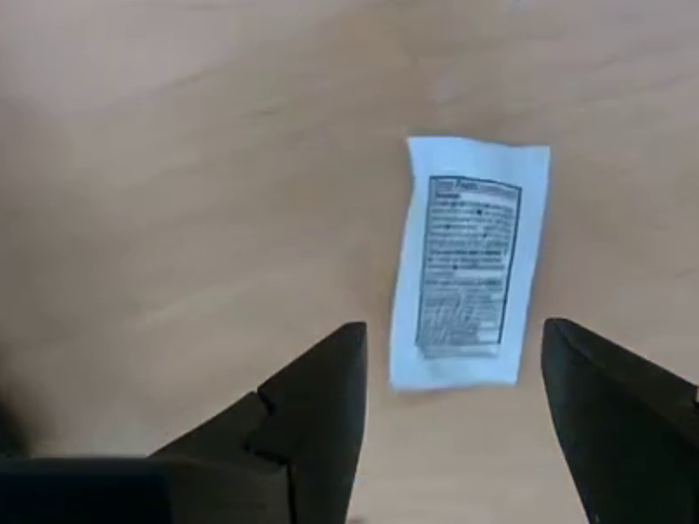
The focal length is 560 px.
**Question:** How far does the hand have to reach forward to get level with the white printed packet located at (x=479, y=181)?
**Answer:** Roughly 2.9cm.

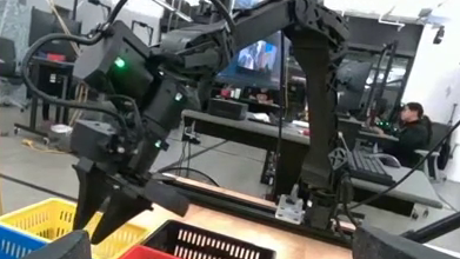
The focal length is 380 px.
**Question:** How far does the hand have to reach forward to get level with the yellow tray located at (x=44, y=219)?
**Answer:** Roughly 35.8cm.

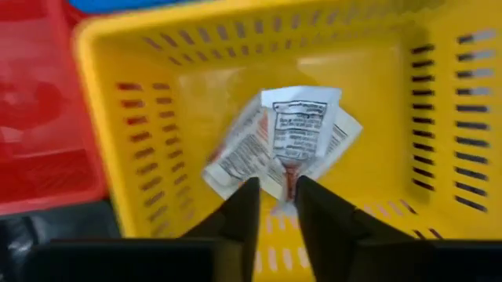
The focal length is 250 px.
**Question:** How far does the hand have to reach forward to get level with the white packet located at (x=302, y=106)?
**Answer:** Roughly 1.8cm.

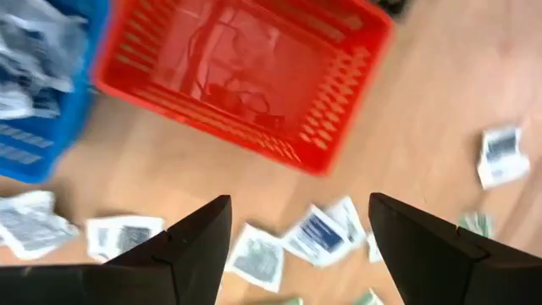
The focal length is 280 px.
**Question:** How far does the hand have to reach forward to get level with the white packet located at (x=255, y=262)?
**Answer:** Roughly 10.0cm.

